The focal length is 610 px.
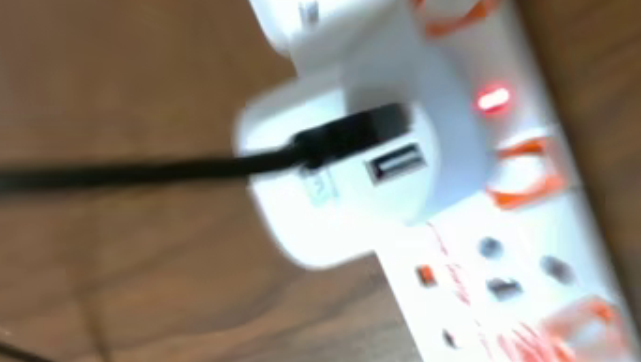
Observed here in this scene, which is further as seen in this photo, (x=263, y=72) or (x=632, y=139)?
(x=263, y=72)

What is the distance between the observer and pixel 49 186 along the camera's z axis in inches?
10.74

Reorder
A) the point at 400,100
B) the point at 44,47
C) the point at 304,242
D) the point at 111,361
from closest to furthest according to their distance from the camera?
the point at 400,100 → the point at 304,242 → the point at 44,47 → the point at 111,361

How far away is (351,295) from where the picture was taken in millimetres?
230

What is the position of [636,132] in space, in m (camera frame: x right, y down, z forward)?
(0.102, -0.016, 0.183)

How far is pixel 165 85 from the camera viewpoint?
243 mm

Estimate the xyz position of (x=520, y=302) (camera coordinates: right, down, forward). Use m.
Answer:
(0.062, 0.038, 0.181)

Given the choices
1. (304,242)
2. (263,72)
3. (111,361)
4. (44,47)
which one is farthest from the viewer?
(111,361)

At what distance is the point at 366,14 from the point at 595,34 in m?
0.073

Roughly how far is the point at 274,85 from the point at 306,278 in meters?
0.073

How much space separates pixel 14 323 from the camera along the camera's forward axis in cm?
29.9

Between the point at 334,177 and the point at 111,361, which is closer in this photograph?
the point at 334,177

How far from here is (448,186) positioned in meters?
0.154

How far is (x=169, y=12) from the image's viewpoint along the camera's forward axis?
0.773 ft

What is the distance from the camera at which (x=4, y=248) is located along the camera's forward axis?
291mm

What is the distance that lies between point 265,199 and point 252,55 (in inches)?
2.92

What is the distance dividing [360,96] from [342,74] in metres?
0.010

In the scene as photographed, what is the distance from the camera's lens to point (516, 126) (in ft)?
0.574

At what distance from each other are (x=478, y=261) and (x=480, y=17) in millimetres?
73

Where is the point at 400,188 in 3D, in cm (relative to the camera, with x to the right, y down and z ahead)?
(2.1, 0.2, 15.7)

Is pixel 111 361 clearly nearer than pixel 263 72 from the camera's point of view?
No

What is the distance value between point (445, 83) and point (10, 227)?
21.9 centimetres

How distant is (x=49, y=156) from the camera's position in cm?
27.0
